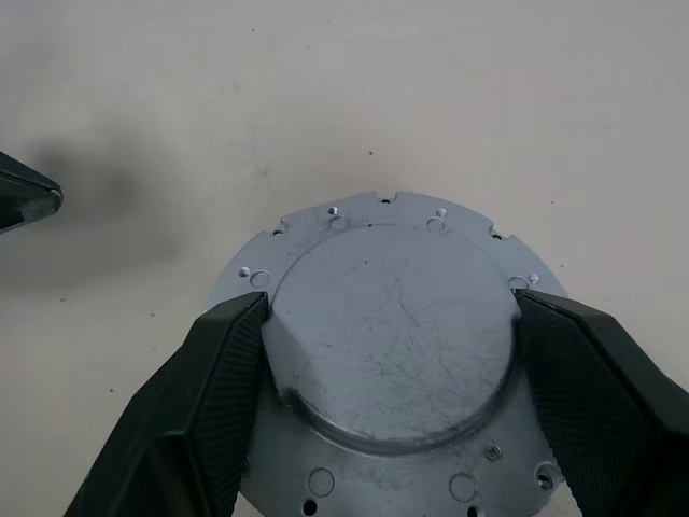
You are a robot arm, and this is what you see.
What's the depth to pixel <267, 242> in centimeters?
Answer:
11.0
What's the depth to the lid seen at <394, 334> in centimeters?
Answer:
8.9
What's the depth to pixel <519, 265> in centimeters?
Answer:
10.5
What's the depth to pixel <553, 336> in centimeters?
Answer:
8.0
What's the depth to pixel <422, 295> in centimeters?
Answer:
9.5
